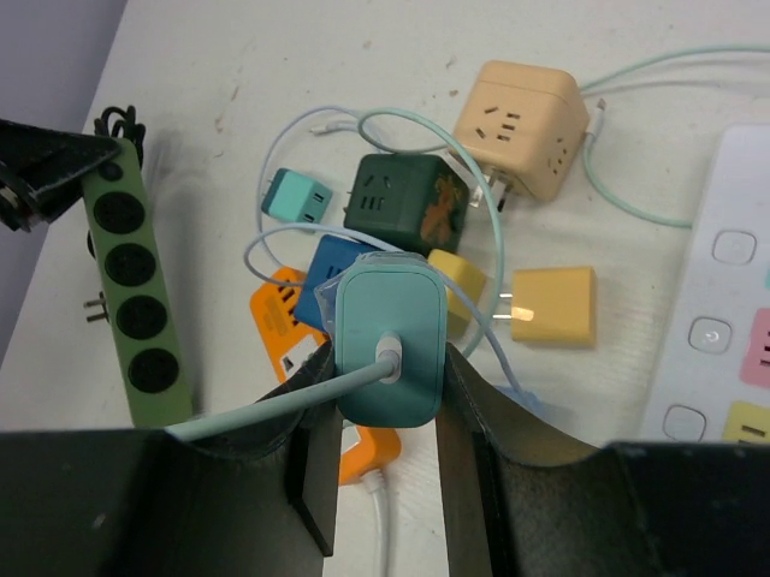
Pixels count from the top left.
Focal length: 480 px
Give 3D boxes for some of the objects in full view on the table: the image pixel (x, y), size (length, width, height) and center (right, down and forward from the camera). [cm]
beige cube power adapter: [523, 125]; [6.0, 5.6, 5.9]; [8.1, -8.6, 27.8] cm

